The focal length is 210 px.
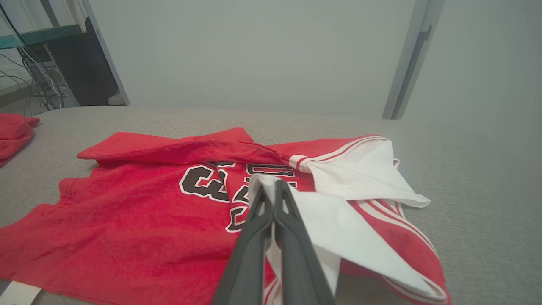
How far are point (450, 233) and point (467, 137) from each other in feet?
0.817

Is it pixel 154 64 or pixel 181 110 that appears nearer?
pixel 181 110

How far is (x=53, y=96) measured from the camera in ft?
3.829

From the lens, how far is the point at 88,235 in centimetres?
18.9

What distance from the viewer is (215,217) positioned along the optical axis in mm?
203

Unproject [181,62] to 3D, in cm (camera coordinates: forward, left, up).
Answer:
(68.8, 29.8, 35.9)

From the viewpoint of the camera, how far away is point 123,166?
0.822ft

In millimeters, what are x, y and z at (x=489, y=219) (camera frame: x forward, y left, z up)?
(205, -226, -51)

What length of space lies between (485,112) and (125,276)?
3.039 feet

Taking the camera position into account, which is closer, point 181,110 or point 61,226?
point 61,226

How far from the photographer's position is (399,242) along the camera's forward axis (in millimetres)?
157

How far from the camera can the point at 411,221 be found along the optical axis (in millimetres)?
204

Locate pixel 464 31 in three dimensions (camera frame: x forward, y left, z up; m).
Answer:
(0.499, -0.492, 0.353)

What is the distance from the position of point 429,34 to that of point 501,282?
61.7 centimetres

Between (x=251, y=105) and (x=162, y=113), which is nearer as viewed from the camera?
(x=162, y=113)

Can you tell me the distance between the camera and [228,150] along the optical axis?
0.241 meters

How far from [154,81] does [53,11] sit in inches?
50.99

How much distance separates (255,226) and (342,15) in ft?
2.142

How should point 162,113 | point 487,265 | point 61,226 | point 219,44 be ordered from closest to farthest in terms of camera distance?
point 487,265 < point 61,226 < point 162,113 < point 219,44

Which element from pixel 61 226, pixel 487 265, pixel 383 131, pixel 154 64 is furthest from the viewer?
pixel 154 64

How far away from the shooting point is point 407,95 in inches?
24.66

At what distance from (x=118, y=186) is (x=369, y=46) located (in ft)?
2.172

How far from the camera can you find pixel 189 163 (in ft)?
0.853
